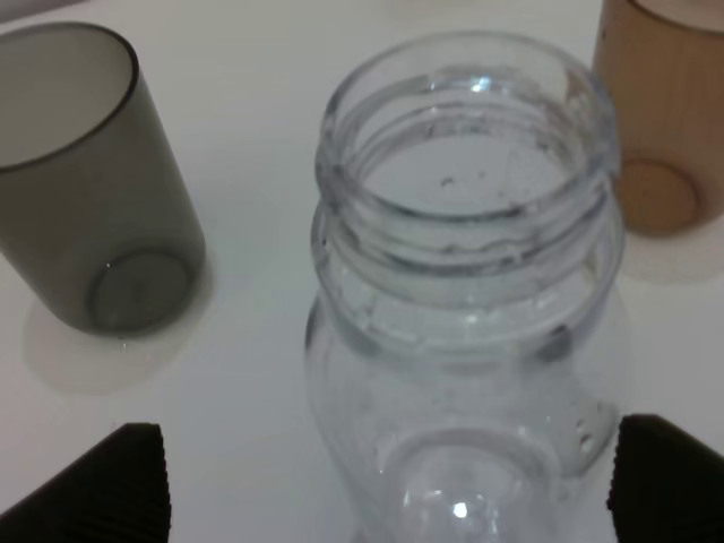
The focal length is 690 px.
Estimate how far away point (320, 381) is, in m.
0.245
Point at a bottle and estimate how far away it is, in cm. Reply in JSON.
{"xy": [408, 398], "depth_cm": 23.7}
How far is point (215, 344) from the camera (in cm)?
26.0
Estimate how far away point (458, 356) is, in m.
0.245
